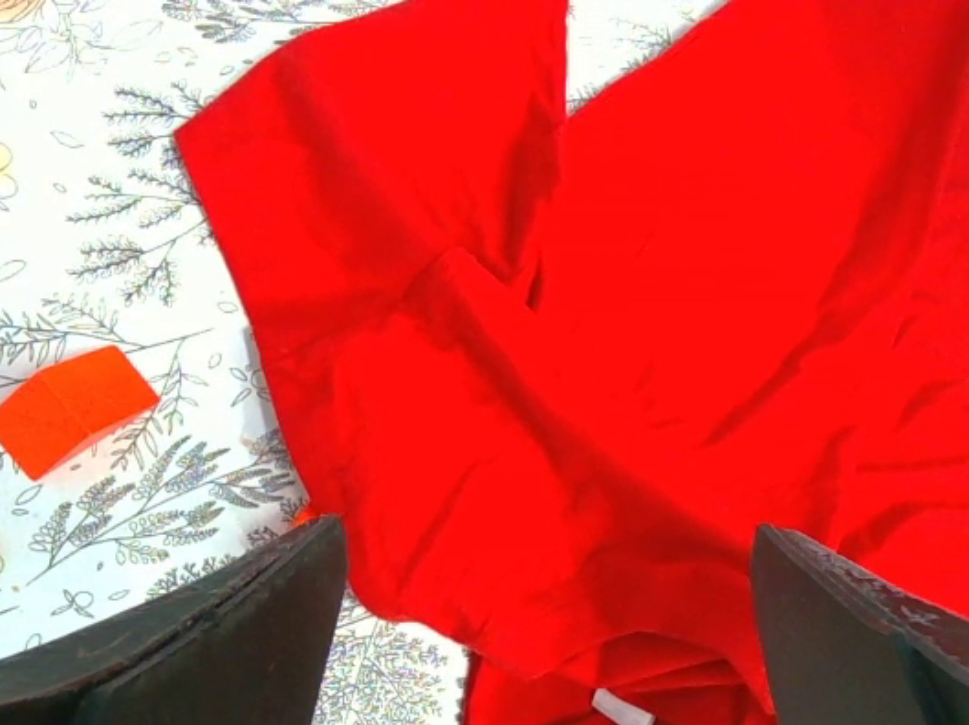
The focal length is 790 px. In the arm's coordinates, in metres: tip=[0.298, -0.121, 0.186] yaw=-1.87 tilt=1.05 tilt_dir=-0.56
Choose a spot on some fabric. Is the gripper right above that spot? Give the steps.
Fabric: at (574, 302)
Where the gripper would land: (382, 542)
Error right in the picture ≈ 0.084 m
Error up in the picture ≈ 0.104 m
Picture right, in the arm's axes = (cos(yaw), sin(yaw)) = (cos(-1.87), sin(-1.87)) = (-0.295, -0.956)
Picture up, in the arm's axes = (-sin(yaw), cos(yaw)) = (0.956, -0.295)
Move = error right × picture right + error up × picture up = 0.084 × (-0.295, -0.956) + 0.104 × (0.956, -0.295) = (0.075, -0.111) m
New position = tip + move = (0.298, -0.121) + (0.075, -0.111) = (0.373, -0.232) m
Length of the move = √(0.075² + (-0.111)²) = 0.134 m
Lined up (within 0.02 m)? 0.134 ≥ 0.02, so no
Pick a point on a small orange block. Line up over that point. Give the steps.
Small orange block: at (77, 401)
Where the gripper would land: (382, 542)
Error right in the picture ≈ -0.100 m
Error up in the picture ≈ 0.046 m
Picture right, in the arm's axes = (cos(yaw), sin(yaw)) = (cos(-1.87), sin(-1.87)) = (-0.295, -0.956)
Picture up, in the arm's axes = (-sin(yaw), cos(yaw)) = (0.956, -0.295)
Move = error right × picture right + error up × picture up = -0.100 × (-0.295, -0.956) + 0.046 × (0.956, -0.295) = (0.073, 0.082) m
New position = tip + move = (0.298, -0.121) + (0.073, 0.082) = (0.371, -0.039) m
Length of the move = √(0.073² + 0.082²) = 0.110 m
Already lined up (within 0.02 m)? 0.110 ≥ 0.02, so no
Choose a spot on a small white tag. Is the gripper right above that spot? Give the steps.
Small white tag: at (616, 709)
Where the gripper would land: (382, 542)
Error right in the picture ≈ 0.101 m
Error up in the picture ≈ -0.068 m
Picture right, in the arm's axes = (cos(yaw), sin(yaw)) = (cos(-1.87), sin(-1.87)) = (-0.295, -0.956)
Picture up, in the arm's axes = (-sin(yaw), cos(yaw)) = (0.956, -0.295)
Move = error right × picture right + error up × picture up = 0.101 × (-0.295, -0.956) + (-0.068) × (0.956, -0.295) = (-0.095, -0.076) m
New position = tip + move = (0.298, -0.121) + (-0.095, -0.076) = (0.203, -0.197) m
Length of the move = √((-0.095)² + (-0.076)²) = 0.122 m
Lined up (within 0.02 m)? 0.122 ≥ 0.02, so no
